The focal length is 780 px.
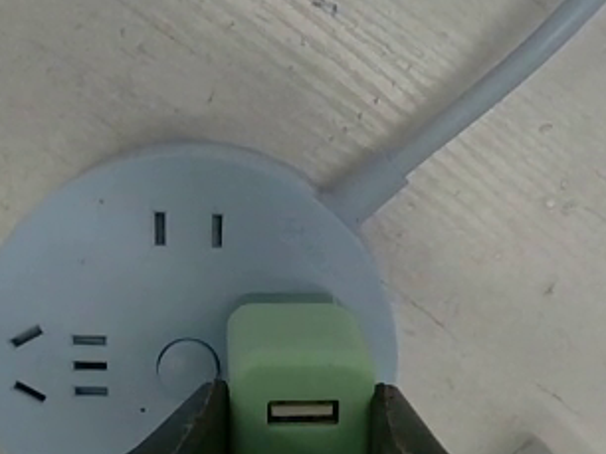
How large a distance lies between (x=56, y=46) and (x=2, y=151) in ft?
0.10

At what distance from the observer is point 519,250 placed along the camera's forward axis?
21.1 cm

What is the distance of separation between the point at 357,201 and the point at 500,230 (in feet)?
0.13

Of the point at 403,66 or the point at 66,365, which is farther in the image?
the point at 403,66

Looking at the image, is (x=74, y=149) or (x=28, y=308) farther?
(x=74, y=149)

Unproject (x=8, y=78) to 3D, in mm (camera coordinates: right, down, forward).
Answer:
(-72, -36, 198)

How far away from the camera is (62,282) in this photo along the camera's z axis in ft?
0.58

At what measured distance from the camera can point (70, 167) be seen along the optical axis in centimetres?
20.2

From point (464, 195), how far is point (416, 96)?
0.03 metres

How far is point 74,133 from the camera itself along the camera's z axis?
0.20 metres

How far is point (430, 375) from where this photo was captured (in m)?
0.22

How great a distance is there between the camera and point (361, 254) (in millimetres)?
180

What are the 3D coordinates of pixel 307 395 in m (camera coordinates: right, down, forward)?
(0.001, 0.029, 0.132)

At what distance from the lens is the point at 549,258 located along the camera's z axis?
0.695ft

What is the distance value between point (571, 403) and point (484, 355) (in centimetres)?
3.1

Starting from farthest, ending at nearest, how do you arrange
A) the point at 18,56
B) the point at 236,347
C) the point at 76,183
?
the point at 18,56 → the point at 76,183 → the point at 236,347

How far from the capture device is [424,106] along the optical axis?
20.4 cm

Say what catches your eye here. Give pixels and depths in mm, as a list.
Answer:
- green plug [300,449]: 133 mm
- round blue socket [96,345]: 181 mm
